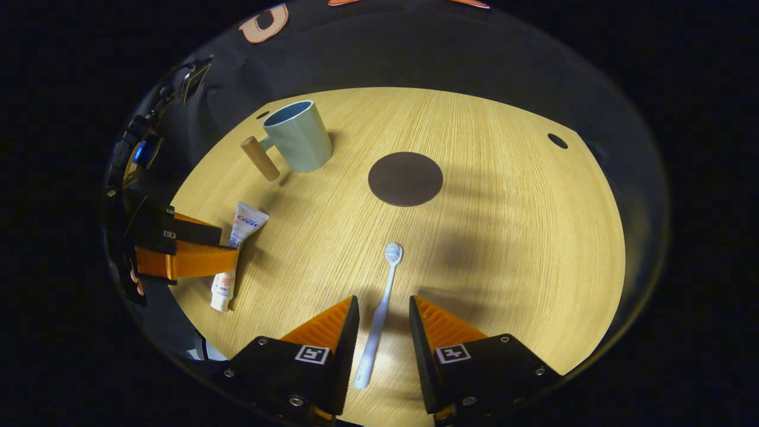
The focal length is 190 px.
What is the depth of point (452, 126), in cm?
27.9
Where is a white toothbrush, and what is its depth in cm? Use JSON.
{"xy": [394, 251], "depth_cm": 16.8}
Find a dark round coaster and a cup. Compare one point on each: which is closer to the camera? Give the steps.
Dark round coaster: at (404, 174), depth: about 21.9 cm
Cup: at (293, 126), depth: about 17.4 cm
Compare the depths: 17.4 < 21.9
Closer to the camera: cup
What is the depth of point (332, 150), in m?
0.259
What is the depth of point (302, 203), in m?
0.216
